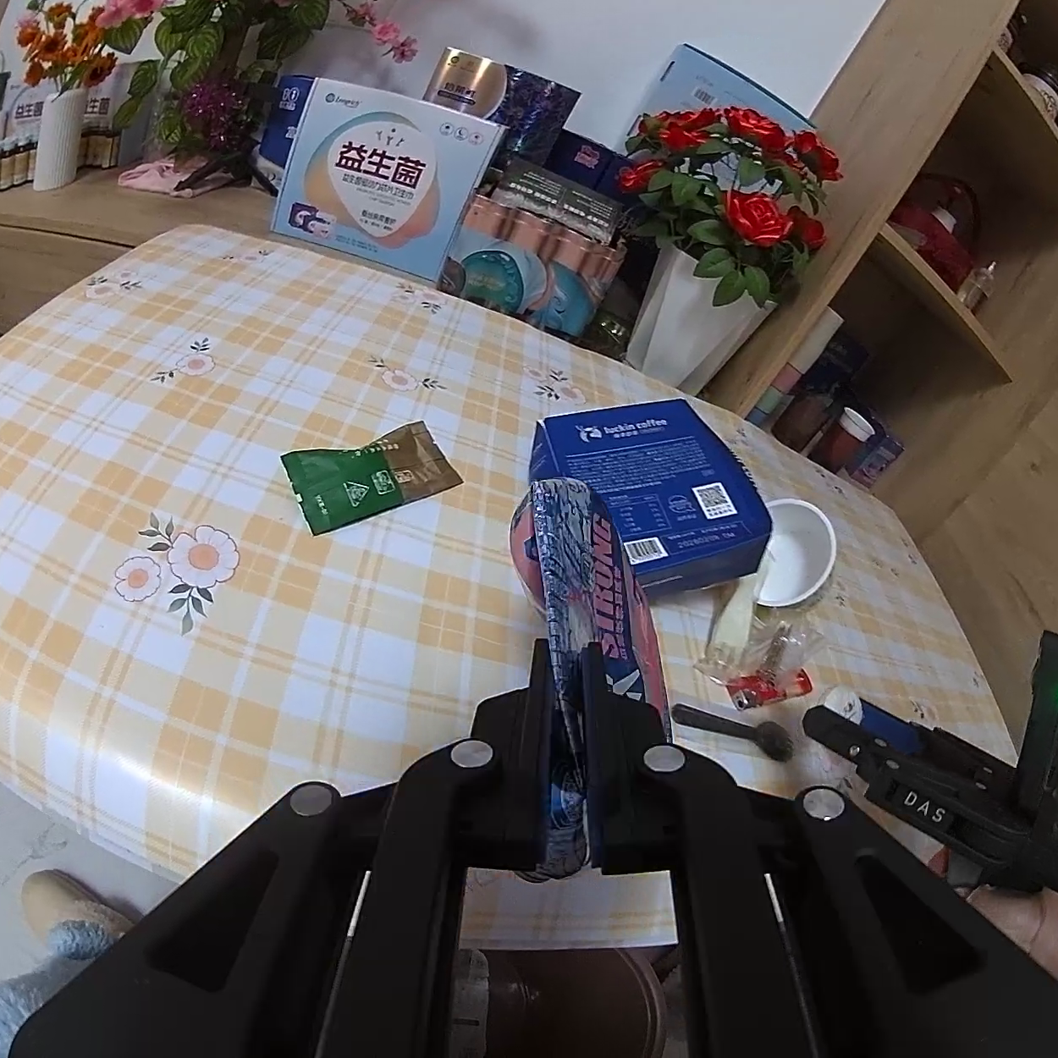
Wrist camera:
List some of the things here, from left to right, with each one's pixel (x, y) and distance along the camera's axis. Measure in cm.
1. green and brown packet: [334, 489], 27.9 cm
2. white and blue box: [388, 179], 54.4 cm
3. white flower vase: [679, 339], 65.5 cm
4. blue coffee box: [686, 514], 32.2 cm
5. red flower bouquet: [740, 194], 47.6 cm
6. black spoon: [771, 737], 30.8 cm
7. white bowl: [799, 557], 37.3 cm

